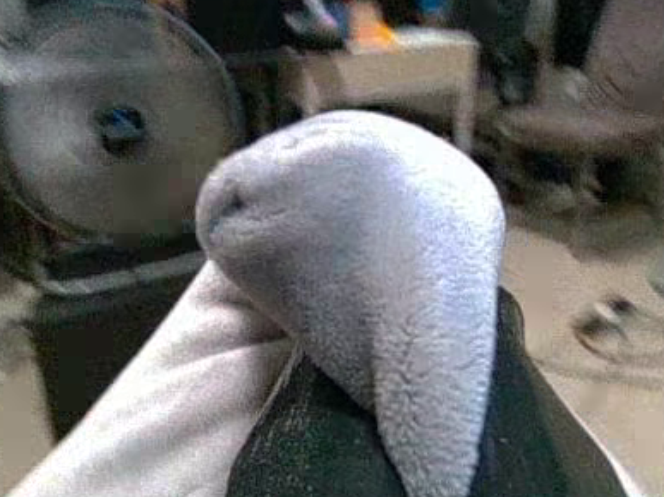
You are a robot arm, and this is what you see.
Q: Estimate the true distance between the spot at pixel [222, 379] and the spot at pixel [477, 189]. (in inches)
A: Estimated: 1.8 in.
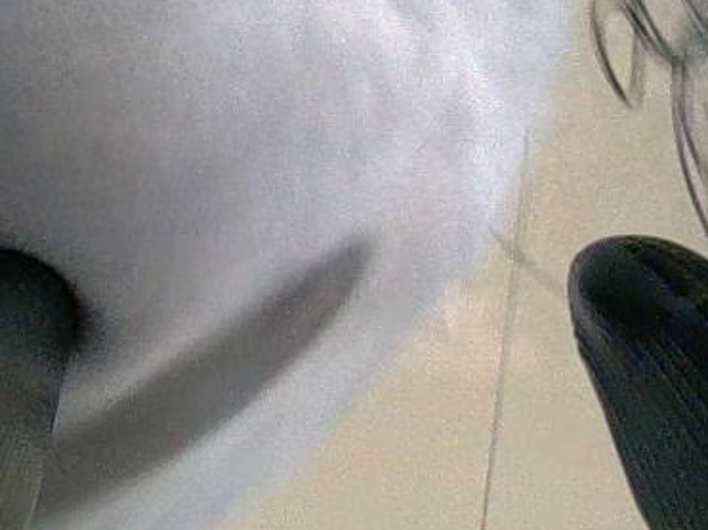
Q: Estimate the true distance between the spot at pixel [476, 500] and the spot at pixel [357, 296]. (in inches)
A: Estimated: 22.2 in.
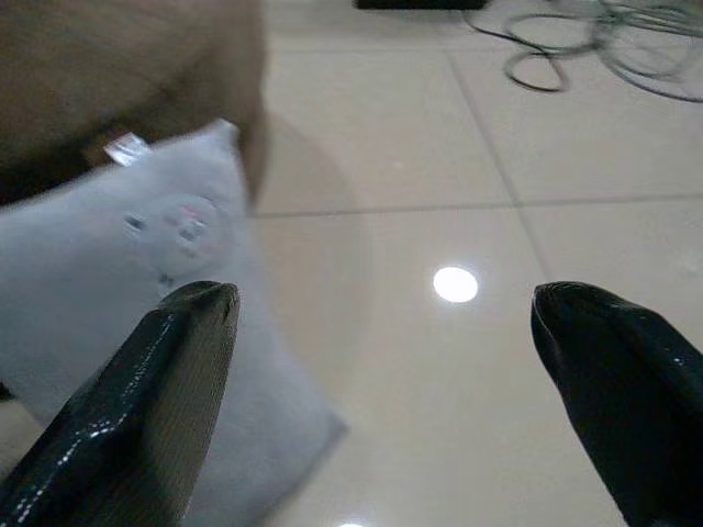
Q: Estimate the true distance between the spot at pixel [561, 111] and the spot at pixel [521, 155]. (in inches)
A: Estimated: 6.7 in.
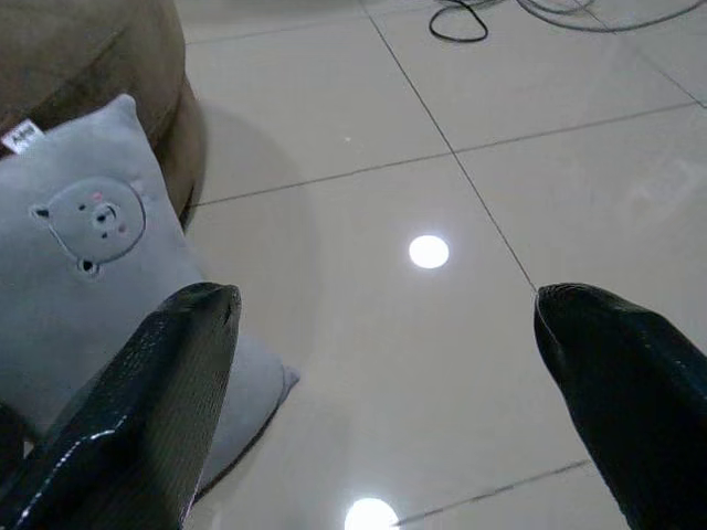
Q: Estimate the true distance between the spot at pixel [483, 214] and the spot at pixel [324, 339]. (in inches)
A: Estimated: 13.9 in.
